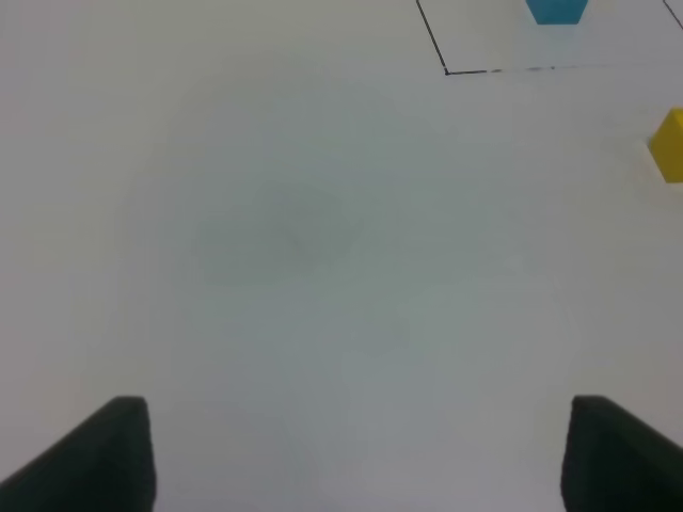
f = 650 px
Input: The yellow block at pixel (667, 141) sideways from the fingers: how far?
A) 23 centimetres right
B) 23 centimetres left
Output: A) 23 centimetres right
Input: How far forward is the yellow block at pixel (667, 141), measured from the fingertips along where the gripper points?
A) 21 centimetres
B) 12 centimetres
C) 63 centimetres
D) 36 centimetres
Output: D) 36 centimetres
